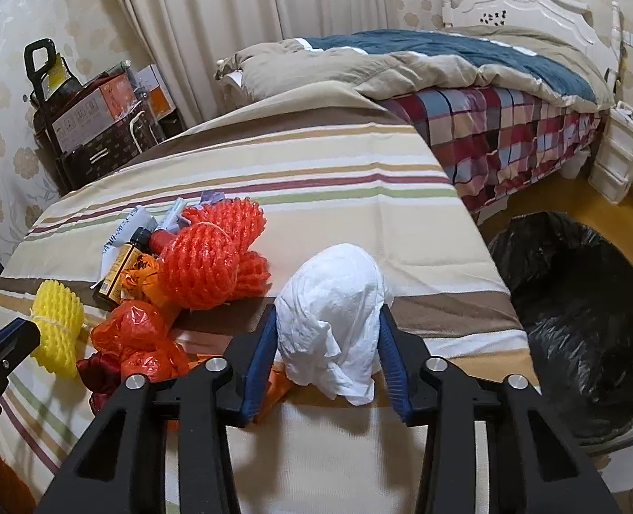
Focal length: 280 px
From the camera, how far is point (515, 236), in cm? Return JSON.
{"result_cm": 25.3}

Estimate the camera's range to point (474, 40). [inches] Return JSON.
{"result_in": 38.9}

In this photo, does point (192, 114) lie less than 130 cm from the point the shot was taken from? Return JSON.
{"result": false}

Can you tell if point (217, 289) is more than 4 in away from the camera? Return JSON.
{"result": true}

